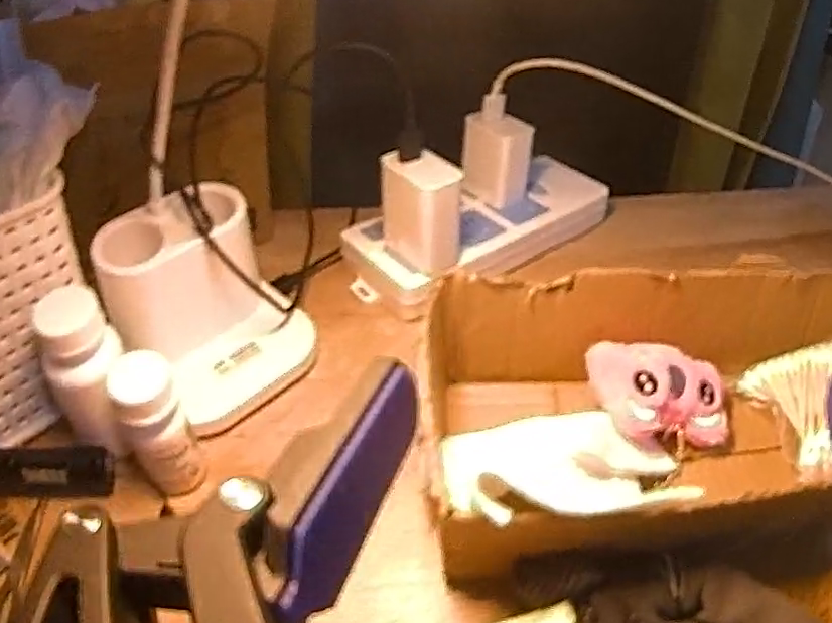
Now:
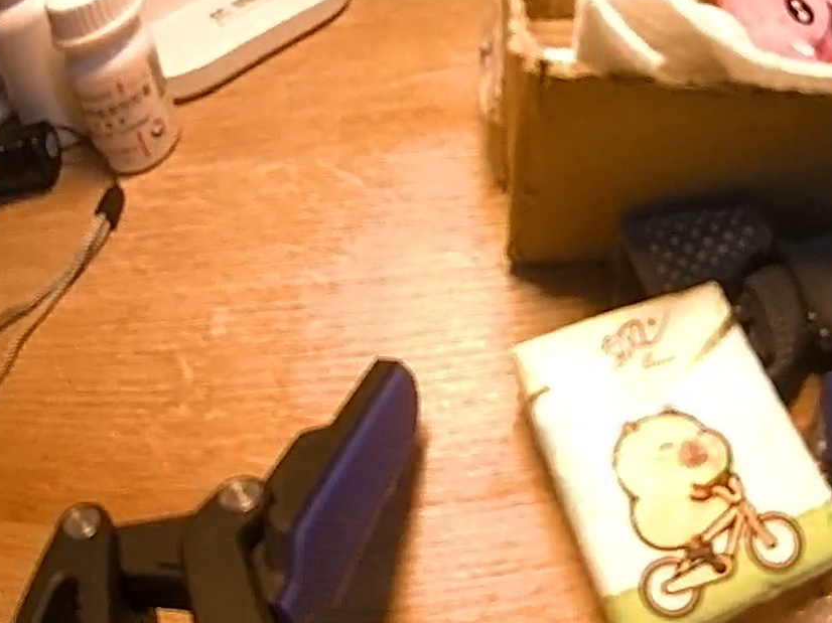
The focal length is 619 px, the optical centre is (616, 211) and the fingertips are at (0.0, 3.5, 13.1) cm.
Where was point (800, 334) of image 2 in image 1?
out of view
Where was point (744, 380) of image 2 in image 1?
out of view
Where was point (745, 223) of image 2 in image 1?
[585, 570]
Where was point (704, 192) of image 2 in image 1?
[565, 548]
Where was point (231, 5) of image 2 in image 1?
[228, 359]
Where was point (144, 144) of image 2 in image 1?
[185, 479]
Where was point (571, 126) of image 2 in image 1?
[471, 532]
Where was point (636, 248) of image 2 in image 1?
[519, 584]
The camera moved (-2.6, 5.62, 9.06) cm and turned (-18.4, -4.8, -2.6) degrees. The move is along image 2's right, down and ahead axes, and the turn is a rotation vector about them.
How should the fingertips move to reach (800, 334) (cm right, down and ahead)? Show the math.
In image 1: out of view, so can't triangulate
Estimated depth: about 13.2 cm
Right of the camera: about 4.1 cm
Down from the camera: about 2.8 cm
Offset = (right, down, depth) - fingertips = (4.1, 2.8, 13.2) - (0.0, 3.5, 13.1) = (4.1, -0.7, 0.1) cm
Is that point where the fingertips would close? maybe
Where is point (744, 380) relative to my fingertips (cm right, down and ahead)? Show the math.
In image 1: out of view, so can't triangulate
Estimated depth: about 11.4 cm
Right of the camera: about 2.5 cm
Down from the camera: about 3.3 cm
Offset = (right, down, depth) - fingertips = (2.5, 3.3, 11.4) - (0.0, 3.5, 13.1) = (2.5, -0.2, -1.7) cm
Is that point where the fingertips would close? maybe
